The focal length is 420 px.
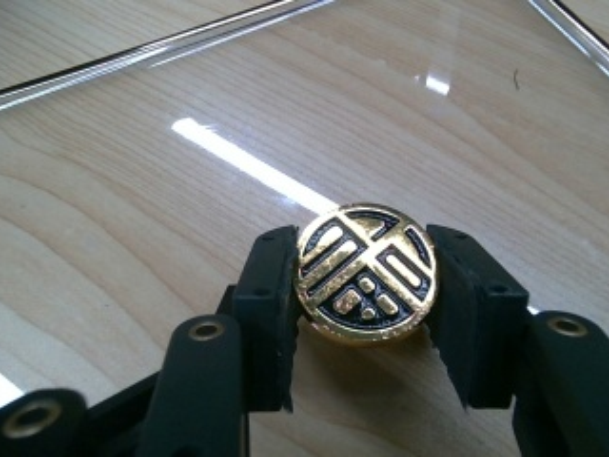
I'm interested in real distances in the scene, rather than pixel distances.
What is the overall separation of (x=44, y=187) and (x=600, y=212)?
179 mm

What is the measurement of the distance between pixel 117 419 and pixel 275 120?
109mm

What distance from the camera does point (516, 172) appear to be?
0.437 ft

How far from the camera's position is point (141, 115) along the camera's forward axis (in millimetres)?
151

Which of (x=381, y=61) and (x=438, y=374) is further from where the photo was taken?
(x=381, y=61)

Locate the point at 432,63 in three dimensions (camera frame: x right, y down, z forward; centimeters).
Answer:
(4.9, -6.3, 15.6)

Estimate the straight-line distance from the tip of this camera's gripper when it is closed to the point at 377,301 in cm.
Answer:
3.2

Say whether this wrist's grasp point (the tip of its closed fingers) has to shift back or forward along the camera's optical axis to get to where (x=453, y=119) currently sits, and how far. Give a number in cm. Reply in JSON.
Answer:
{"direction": "forward", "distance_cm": 3.2}

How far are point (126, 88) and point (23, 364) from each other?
0.099m

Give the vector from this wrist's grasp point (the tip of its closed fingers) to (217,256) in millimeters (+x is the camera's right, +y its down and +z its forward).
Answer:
(-40, 2, 13)

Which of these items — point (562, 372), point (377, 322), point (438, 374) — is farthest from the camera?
point (438, 374)

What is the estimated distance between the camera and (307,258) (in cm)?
8.7

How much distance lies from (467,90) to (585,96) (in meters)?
0.043

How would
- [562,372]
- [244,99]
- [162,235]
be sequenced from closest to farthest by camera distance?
[562,372], [162,235], [244,99]

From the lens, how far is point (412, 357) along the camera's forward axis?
10.9 cm

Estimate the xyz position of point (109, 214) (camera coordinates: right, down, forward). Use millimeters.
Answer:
(-61, -4, 133)

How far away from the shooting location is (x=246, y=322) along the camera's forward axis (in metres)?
0.070

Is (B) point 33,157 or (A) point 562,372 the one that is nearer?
(A) point 562,372

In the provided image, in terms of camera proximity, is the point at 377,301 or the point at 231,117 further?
the point at 231,117

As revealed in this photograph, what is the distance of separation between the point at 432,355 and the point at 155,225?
9.0 cm

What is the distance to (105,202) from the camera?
13.5 cm

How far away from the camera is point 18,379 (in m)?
0.112

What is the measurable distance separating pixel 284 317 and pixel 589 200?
112 millimetres

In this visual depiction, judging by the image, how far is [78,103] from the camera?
0.155 metres

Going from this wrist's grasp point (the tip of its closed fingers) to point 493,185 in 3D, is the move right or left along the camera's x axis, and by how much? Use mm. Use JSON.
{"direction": "right", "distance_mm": 47}

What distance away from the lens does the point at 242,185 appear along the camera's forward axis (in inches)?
5.34

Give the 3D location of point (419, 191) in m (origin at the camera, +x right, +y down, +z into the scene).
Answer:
(0.037, -0.012, 0.132)
